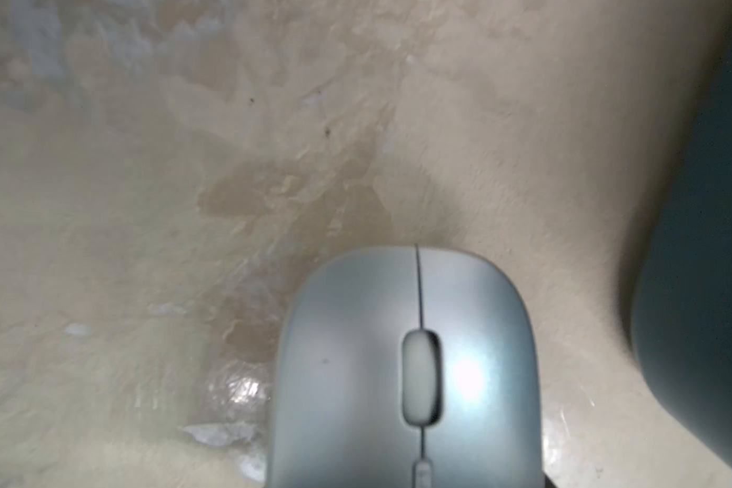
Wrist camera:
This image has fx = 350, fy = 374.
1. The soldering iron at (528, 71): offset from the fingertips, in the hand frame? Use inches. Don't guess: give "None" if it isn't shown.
None
2. Locate a silver-grey mouse and estimate the distance from the camera (inches). Don't guess: give "None" if it isn't shown.
(360, 410), 2.6 inches
